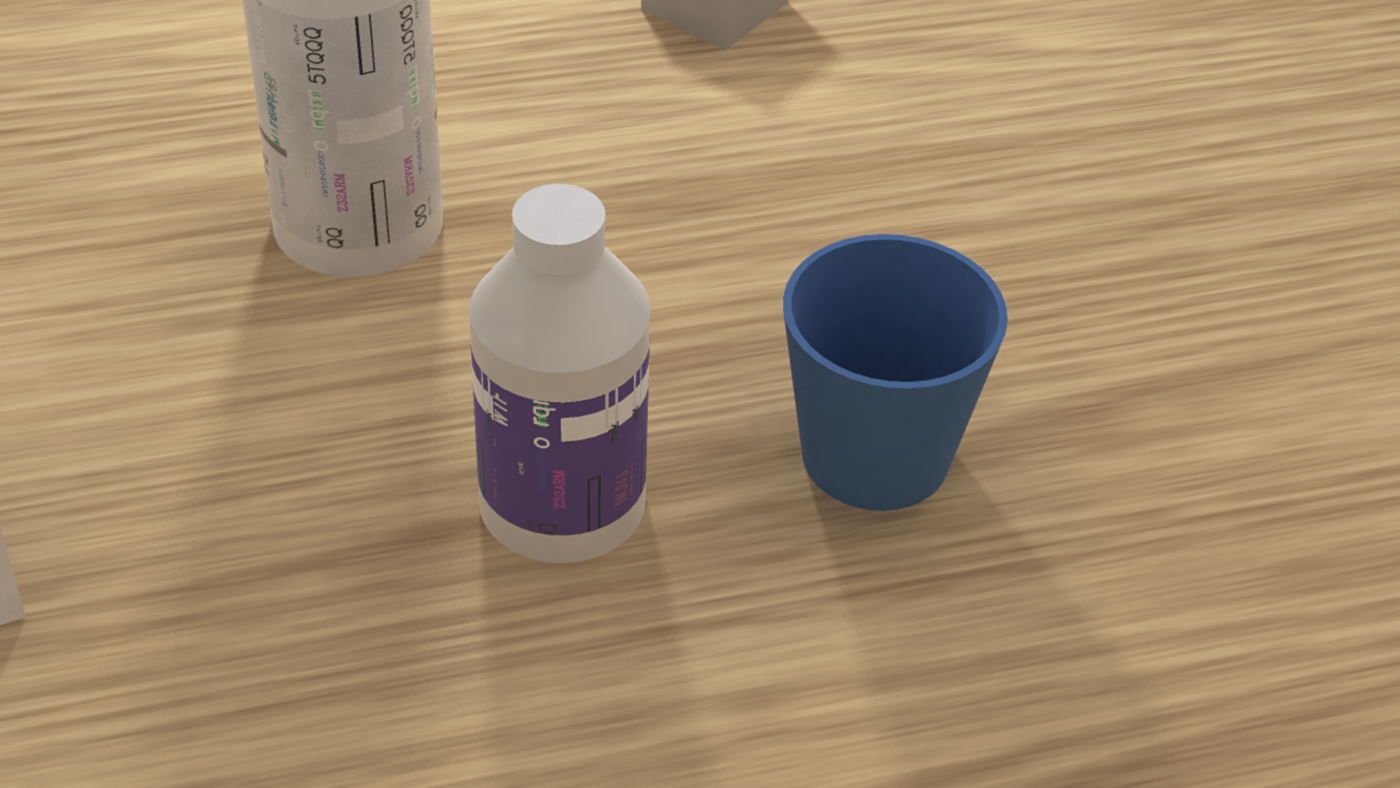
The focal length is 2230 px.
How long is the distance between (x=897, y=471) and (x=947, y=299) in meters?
0.07

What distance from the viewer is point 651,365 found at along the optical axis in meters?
0.87

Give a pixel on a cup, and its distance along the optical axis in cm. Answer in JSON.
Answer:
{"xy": [888, 336], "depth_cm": 83.5}

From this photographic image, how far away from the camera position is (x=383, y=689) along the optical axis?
2.475 ft

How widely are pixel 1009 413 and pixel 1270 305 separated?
0.13 meters

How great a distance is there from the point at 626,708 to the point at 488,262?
0.756 feet

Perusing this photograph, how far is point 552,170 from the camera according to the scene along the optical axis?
0.95 meters

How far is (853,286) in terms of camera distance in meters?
0.82

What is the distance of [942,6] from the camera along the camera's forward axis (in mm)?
1043

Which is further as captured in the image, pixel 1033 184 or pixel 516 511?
pixel 1033 184

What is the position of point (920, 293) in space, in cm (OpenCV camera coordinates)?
(8.1, -3.7, 82.1)

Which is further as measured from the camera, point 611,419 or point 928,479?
point 928,479

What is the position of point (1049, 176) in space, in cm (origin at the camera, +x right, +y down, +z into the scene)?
(15.0, -9.3, 95.8)

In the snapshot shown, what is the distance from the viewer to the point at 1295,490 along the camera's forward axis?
83.4 centimetres

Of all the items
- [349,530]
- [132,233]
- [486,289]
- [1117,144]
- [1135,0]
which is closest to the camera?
[486,289]

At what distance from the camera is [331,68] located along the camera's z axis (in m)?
0.82

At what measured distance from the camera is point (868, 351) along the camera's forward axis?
0.84 metres

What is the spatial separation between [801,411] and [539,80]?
26.2 cm
